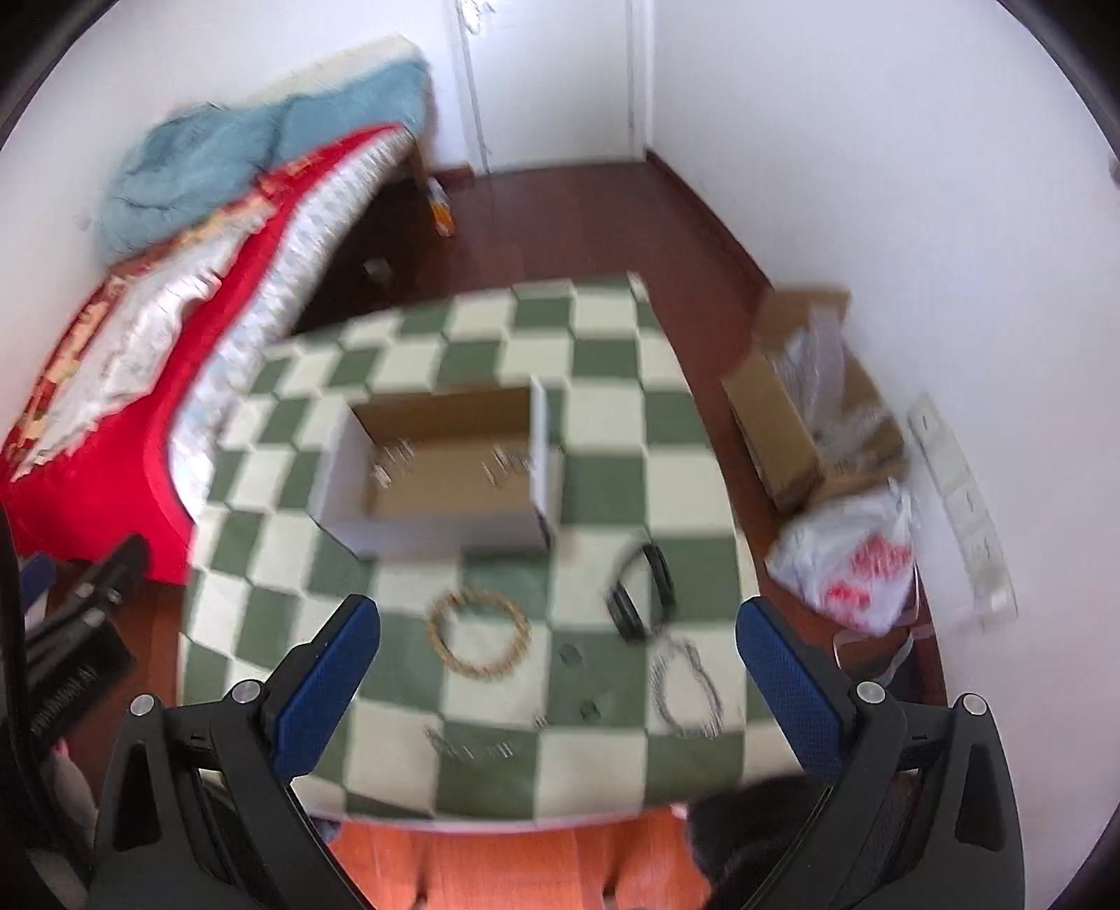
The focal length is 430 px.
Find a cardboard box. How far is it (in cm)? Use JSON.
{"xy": [511, 418], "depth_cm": 37.5}
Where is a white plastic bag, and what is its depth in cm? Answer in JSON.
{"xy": [845, 557], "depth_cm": 58.7}
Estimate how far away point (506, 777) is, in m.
0.249
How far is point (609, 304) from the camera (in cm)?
49.0
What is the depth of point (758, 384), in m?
0.765
